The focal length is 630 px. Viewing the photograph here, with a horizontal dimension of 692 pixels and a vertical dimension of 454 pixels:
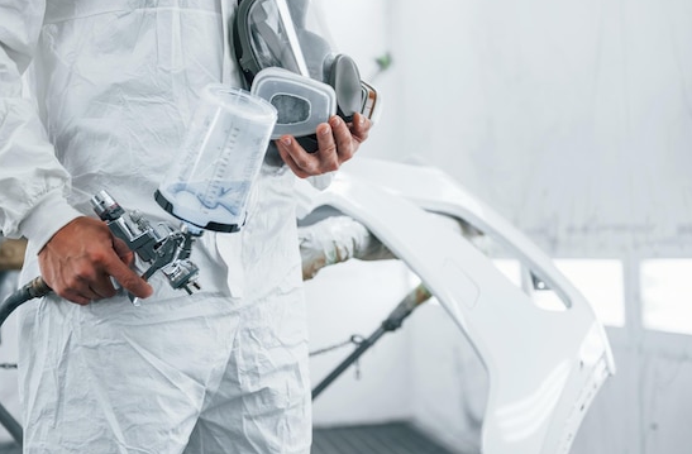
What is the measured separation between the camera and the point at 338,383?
2.74m

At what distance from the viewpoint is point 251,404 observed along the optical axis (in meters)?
0.70

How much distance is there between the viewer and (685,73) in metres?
1.38

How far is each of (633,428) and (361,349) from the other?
2.33 feet

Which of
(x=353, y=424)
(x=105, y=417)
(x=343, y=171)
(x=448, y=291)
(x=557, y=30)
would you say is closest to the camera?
(x=105, y=417)

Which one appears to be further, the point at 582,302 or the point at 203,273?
the point at 582,302

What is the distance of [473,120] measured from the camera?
89.0 inches

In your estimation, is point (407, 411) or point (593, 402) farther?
point (407, 411)

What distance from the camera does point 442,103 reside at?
2.48 metres

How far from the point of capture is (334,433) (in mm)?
2669

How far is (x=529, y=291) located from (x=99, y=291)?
111 centimetres

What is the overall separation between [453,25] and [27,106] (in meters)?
2.00

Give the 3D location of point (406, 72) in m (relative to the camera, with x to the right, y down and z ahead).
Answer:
(0.27, -0.68, 2.74)

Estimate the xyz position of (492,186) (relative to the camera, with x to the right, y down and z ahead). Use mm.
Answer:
(506, -140, 2158)

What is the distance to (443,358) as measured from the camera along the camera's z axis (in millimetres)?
2558

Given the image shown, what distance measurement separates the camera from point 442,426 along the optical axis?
8.49ft

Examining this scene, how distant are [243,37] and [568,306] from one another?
75cm

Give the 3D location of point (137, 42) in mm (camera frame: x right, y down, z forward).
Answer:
(-219, -194, 653)

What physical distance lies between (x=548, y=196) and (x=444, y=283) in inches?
37.8

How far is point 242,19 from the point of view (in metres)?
0.65

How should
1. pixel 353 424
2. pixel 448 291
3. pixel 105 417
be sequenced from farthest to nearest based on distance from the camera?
pixel 353 424
pixel 448 291
pixel 105 417

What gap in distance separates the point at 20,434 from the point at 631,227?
155 centimetres

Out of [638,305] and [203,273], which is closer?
[203,273]
